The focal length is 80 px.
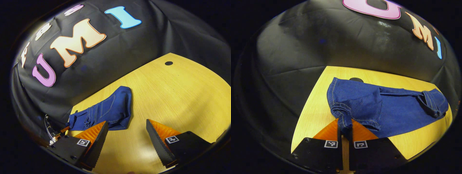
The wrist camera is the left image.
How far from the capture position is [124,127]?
0.876 feet

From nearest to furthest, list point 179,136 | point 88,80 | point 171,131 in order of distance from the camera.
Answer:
point 179,136, point 171,131, point 88,80

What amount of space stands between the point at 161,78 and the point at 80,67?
0.544 m

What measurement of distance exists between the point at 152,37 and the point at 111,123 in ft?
2.289

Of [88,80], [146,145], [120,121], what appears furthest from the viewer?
[88,80]

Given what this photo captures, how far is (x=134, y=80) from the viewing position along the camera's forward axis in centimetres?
49.0

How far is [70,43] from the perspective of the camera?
39.7cm

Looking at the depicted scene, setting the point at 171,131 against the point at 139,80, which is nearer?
the point at 171,131

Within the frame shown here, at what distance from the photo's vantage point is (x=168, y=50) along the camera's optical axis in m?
0.500

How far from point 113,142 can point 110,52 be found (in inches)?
23.11

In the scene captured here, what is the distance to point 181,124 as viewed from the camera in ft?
0.494

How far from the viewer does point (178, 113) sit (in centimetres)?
18.5

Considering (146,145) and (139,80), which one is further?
(139,80)

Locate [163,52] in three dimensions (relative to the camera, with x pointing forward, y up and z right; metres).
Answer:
(0.517, 0.353, 0.404)

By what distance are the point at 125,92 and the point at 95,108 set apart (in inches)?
8.64

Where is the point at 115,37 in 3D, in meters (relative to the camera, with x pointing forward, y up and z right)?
(0.426, 0.388, -0.017)

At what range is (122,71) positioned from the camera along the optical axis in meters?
0.585

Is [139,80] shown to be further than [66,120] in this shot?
No

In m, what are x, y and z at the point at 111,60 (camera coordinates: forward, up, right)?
(0.524, 0.214, -0.029)

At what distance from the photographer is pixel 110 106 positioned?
35.6cm

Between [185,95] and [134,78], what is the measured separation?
1.116 feet

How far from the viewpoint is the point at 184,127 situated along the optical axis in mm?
133

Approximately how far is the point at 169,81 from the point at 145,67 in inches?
10.26
